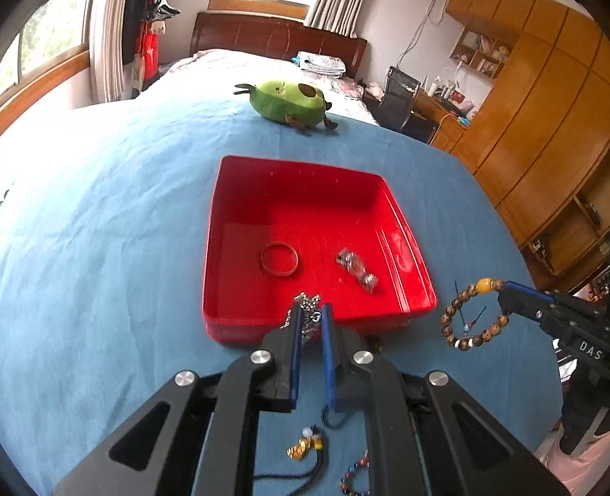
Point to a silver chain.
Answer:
(306, 305)

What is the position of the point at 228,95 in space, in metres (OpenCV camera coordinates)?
(-0.210, -0.415, 0.556)

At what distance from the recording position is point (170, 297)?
231 mm

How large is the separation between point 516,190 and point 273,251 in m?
1.842

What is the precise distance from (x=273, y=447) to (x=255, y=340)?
0.110m

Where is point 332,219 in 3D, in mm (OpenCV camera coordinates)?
(41, -42, 361)

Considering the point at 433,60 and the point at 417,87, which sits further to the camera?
the point at 433,60

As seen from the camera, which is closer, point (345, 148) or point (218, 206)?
point (218, 206)

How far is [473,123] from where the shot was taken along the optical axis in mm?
1552

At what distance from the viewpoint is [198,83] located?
130.2 cm

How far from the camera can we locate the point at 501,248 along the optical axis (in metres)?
0.483

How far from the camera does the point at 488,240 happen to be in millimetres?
479

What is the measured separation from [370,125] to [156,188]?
600 mm

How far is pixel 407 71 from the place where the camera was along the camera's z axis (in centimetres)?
218.5

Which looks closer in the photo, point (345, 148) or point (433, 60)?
point (345, 148)

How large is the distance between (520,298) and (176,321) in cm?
30.7

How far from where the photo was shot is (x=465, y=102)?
2.097m

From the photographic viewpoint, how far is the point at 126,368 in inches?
6.78

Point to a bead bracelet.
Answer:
[470,313]
